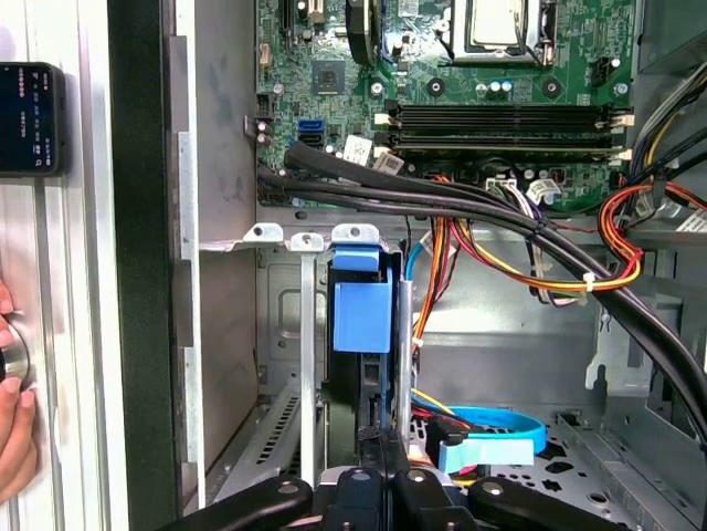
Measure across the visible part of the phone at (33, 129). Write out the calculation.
Real span ≈ 7.9 cm
Opposite edges: (33, 63), (33, 176)
Span in the image = 176 - 63 = 113 px
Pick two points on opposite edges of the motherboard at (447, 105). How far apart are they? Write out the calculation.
Real span ≈ 24.0 cm
Opposite edges: (259, 105), (629, 105)
Span in the image = 629 - 259 = 370 px
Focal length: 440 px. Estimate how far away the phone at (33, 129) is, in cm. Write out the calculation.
Depth = focal length × real span / span in the image = 440 × 7.9 / 113 = 30.8 cm
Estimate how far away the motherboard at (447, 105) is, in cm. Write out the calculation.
Depth = focal length × real span / span in the image = 440 × 24.0 / 370 = 28.5 cm
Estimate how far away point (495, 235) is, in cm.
31.1
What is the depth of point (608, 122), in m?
0.269
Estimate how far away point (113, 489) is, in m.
0.352
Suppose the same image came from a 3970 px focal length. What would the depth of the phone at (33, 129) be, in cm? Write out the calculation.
Depth = focal length × real span / span in the image = 3970 × 7.9 / 113 = 277.5 cm
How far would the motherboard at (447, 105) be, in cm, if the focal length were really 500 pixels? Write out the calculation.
Depth = focal length × real span / span in the image = 500 × 24.0 / 370 = 32.4 cm
